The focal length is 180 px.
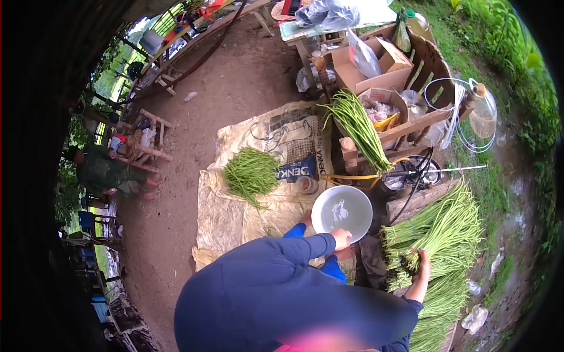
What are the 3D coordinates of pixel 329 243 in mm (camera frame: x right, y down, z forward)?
(108, 204, 493)

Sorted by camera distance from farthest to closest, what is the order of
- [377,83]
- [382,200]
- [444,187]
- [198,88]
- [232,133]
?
[198,88], [232,133], [382,200], [377,83], [444,187]

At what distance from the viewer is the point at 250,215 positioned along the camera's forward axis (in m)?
1.46

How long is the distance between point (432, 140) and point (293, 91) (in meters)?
1.25

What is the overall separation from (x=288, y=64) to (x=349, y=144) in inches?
57.84

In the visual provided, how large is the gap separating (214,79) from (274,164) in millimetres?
1716

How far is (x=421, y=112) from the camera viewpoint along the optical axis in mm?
710

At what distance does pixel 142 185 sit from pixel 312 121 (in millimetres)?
2635

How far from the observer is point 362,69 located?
0.74 m

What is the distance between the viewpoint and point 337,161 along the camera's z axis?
1.35m

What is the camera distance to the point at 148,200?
6.488 ft

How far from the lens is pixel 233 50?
82.86 inches

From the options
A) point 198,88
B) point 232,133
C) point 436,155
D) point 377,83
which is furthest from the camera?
point 198,88

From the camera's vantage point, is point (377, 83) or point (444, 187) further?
point (377, 83)

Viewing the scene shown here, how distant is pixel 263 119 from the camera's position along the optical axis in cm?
161.8

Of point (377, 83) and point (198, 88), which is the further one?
point (198, 88)

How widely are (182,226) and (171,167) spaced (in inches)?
30.74

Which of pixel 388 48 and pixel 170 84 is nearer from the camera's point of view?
pixel 388 48

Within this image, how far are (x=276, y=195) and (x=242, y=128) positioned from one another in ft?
2.58

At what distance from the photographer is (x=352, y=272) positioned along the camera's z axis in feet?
3.69

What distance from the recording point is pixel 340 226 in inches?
43.82

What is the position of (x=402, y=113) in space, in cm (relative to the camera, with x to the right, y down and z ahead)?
(60.7, -33.1, 81.8)

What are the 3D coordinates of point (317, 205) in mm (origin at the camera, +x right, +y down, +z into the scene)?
(145, 182, 1001)
